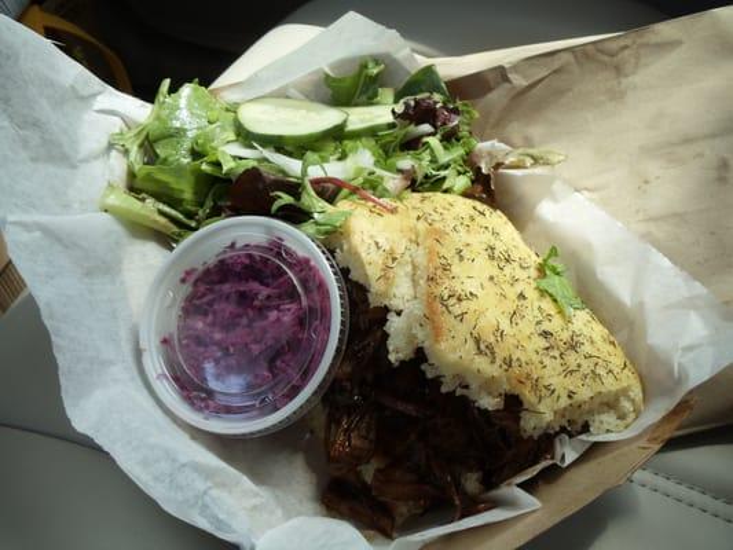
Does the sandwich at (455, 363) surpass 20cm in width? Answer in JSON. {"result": false}
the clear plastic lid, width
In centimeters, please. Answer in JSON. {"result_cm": 7.9}
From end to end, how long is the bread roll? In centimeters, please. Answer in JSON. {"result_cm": 12.4}
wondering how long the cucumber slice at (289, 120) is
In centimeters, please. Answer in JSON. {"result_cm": 4.3}
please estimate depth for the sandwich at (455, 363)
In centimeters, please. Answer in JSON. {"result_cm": 34.5}
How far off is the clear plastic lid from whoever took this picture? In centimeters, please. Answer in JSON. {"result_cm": 36.6}
